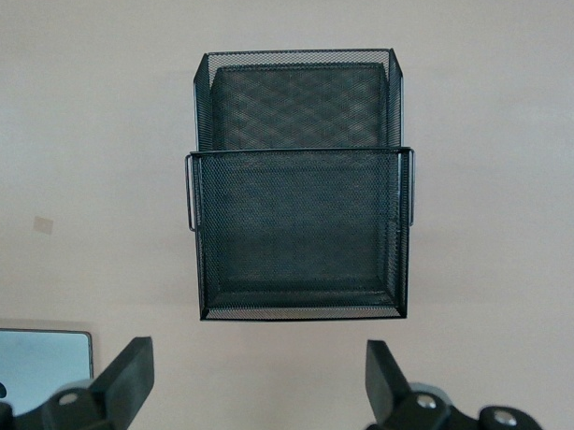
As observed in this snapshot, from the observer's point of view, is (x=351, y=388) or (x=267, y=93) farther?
(x=351, y=388)

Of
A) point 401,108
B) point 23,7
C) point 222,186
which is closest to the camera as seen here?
point 401,108

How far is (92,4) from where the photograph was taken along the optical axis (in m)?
0.53

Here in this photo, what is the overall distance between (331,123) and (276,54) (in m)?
0.13

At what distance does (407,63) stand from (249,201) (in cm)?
31.5

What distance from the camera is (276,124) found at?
54.9 centimetres

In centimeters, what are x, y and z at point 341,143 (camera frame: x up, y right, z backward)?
(10.9, 8.3, -55.0)

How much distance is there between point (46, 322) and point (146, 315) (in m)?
0.17

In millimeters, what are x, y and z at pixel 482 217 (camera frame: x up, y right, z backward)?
(-4, 305, -560)

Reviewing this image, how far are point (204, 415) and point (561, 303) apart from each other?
614 mm

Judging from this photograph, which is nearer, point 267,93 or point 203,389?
point 267,93

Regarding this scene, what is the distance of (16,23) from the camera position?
1.769 ft

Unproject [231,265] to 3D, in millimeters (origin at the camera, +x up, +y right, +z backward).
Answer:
(-79, -88, -573)

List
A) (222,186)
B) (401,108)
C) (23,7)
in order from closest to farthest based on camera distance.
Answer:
(401,108)
(222,186)
(23,7)

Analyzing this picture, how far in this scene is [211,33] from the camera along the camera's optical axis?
536 millimetres

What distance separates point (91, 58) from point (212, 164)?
0.30 metres

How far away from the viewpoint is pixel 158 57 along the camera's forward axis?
54.2 cm

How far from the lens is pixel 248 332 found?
0.59m

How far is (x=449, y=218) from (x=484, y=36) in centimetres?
27.3

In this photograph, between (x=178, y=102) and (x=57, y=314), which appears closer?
(x=178, y=102)

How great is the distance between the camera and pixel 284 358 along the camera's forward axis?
1.945 ft

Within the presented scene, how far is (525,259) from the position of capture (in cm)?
56.7

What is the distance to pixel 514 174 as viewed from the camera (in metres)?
0.55
